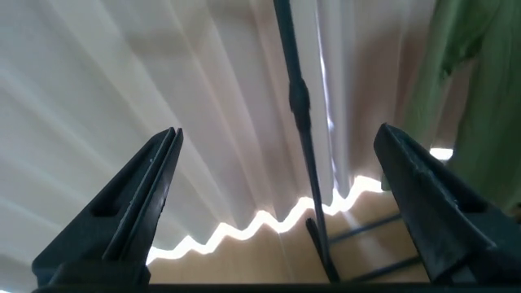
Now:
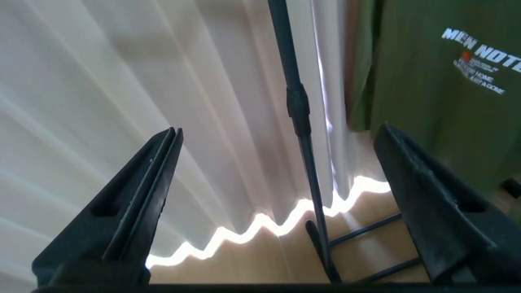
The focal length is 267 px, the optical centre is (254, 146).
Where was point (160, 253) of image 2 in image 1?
[163, 246]
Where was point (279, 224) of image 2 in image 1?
[280, 221]
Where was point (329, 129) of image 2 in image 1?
[330, 127]
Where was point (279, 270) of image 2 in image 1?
[279, 266]
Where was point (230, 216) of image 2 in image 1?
[232, 213]
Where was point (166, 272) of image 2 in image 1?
[168, 265]
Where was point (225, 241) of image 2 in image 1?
[226, 236]
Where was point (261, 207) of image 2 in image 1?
[263, 205]
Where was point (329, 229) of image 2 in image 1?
[328, 227]
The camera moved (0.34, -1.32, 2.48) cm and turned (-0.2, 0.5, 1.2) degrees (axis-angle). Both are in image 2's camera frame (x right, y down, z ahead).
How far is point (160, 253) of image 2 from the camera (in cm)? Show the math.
Match in image 1: (163, 246)
Lens distortion: small
Without the rotation = (163, 246) rotated by (0.2, -0.5, -1.2) degrees = (163, 247)
Shift in y = 247 - 253 = -6 px, too small to triangulate
Estimated depth: about 116.5 cm
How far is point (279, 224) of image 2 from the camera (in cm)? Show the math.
Match in image 1: (280, 221)
Lens distortion: small
Without the rotation = (280, 221) rotated by (0.2, -0.5, -1.2) degrees = (279, 219)
Shift in y = 219 - 224 = -5 px, too small to triangulate
Estimated depth: about 115.6 cm
